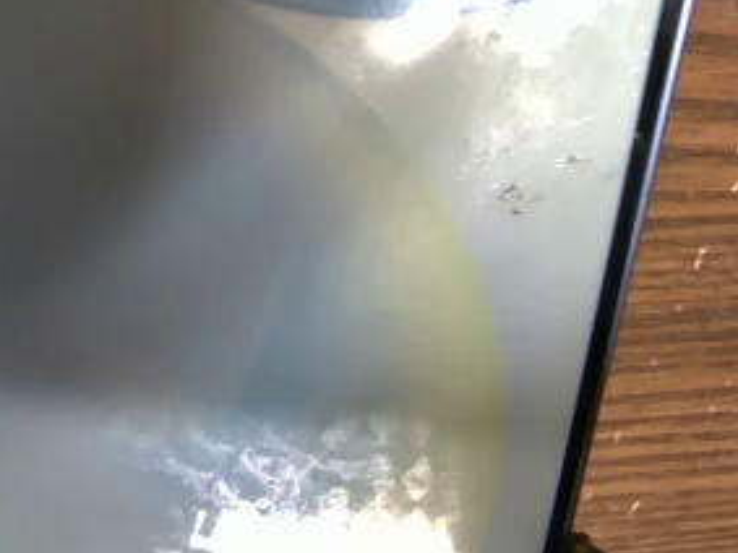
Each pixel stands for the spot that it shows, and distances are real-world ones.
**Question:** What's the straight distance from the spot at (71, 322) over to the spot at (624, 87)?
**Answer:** The spot at (71, 322) and the spot at (624, 87) sit about 5.1 centimeters from each other.

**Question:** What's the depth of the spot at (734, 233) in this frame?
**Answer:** The spot at (734, 233) appears at a camera distance of 11.7 centimeters.

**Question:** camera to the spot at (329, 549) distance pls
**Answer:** In this image, the depth of the spot at (329, 549) is roughly 8.8 centimeters.

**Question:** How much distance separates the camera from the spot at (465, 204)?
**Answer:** The distance between the lens and the spot at (465, 204) is 7.6 centimeters.

